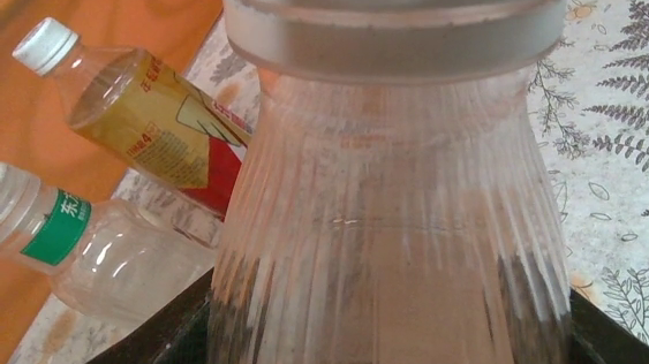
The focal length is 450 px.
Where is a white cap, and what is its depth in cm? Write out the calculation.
Location: (50, 42)
Opposite edges: (27, 66), (64, 26)
Size in the image = sqrt((64 - 27)^2 + (66 - 26)^2) = 54 px
True size ≈ 2.9 cm
Distance from the camera = focal length * true size / size in the image = 450 * 2.9 / 54 = 24.2 cm
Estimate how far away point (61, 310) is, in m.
0.421
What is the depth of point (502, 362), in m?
0.060
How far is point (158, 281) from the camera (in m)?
0.251
